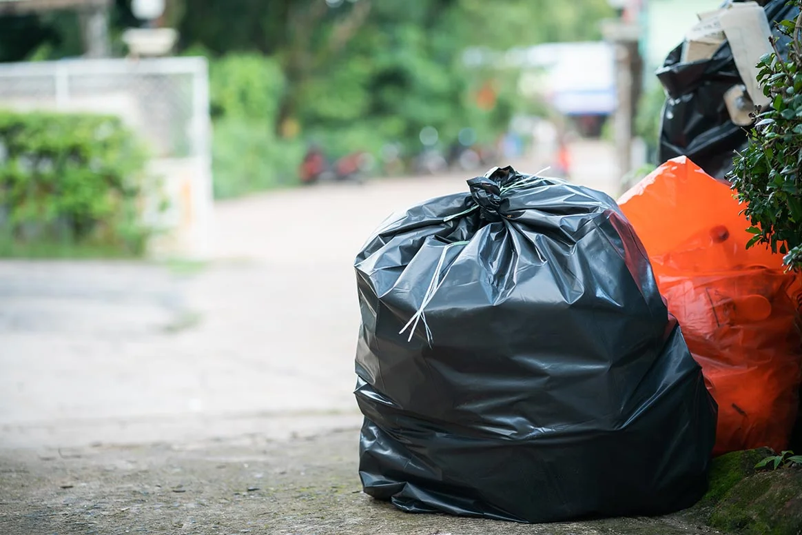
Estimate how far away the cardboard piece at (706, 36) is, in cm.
322.3
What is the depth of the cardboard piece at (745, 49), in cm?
308.2
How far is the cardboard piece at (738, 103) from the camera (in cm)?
315.6
